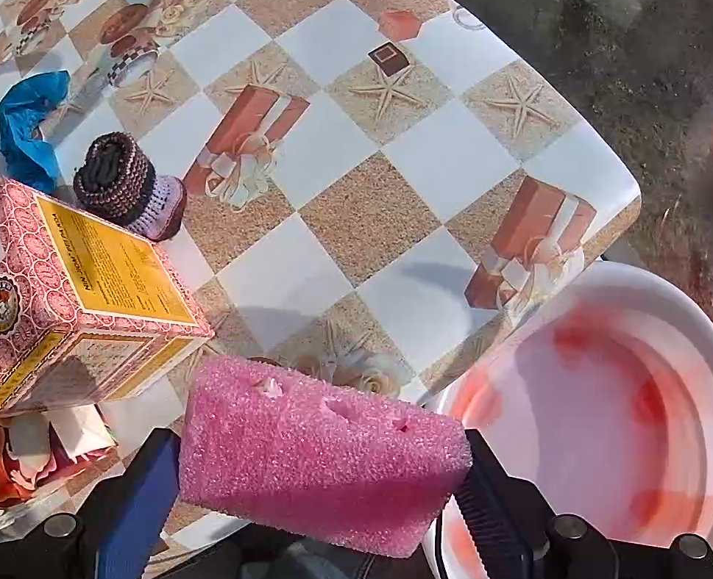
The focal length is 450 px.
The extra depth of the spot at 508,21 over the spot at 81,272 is 68.5 cm.
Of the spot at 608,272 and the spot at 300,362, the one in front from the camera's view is the spot at 300,362.
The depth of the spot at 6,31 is 34.5 cm.
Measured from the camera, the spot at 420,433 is 10.5 cm away.
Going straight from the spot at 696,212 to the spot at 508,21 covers 63.2 cm.
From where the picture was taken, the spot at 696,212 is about 87.5 cm away.
